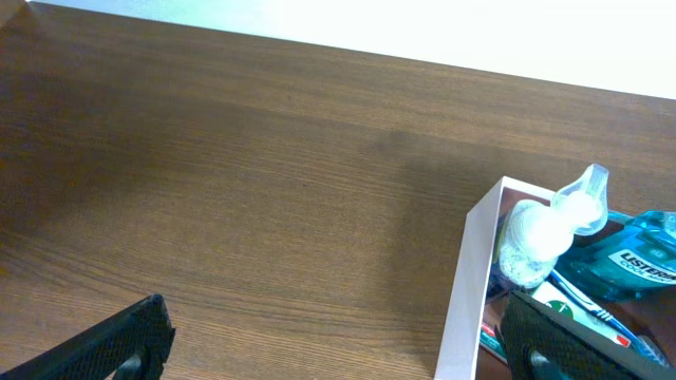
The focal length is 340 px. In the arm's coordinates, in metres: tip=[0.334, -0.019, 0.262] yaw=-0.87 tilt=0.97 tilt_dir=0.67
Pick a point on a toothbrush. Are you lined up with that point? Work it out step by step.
Toothbrush: pixel (618, 326)
Where the gripper would land if lowered vertically: (325, 362)
Gap right in the image ≈ 0.278 m
Gap up in the image ≈ 0.031 m
Image right, in the arm's axes = (cos(yaw), sin(yaw)) = (cos(-0.87), sin(-0.87)) = (0.645, -0.764)
Image up, in the arm's axes = (-sin(yaw), cos(yaw)) = (0.764, 0.645)
Move = gap right × image right + gap up × image up = 0.278 × (0.645, -0.764) + 0.031 × (0.764, 0.645) = (0.203, -0.192) m
New position = tip + move = (0.334, -0.019) + (0.203, -0.192) = (0.537, -0.211) m
Length of the move = √(0.203² + (-0.192)²) = 0.279 m
Lined up (within 0.02 m)? 0.279 ≥ 0.02, so no
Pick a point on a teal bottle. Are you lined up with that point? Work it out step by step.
Teal bottle: pixel (620, 267)
Where the gripper would land if lowered vertically: (325, 362)
Gap right in the image ≈ 0.276 m
Gap up in the image ≈ 0.079 m
Image right, in the arm's axes = (cos(yaw), sin(yaw)) = (cos(-0.87), sin(-0.87)) = (0.645, -0.764)
Image up, in the arm's axes = (-sin(yaw), cos(yaw)) = (0.764, 0.645)
Move = gap right × image right + gap up × image up = 0.276 × (0.645, -0.764) + 0.079 × (0.764, 0.645) = (0.238, -0.160) m
New position = tip + move = (0.334, -0.019) + (0.238, -0.160) = (0.572, -0.179) m
Length of the move = √(0.238² + (-0.160)²) = 0.287 m
Lined up (within 0.02 m)? 0.287 ≥ 0.02, so no
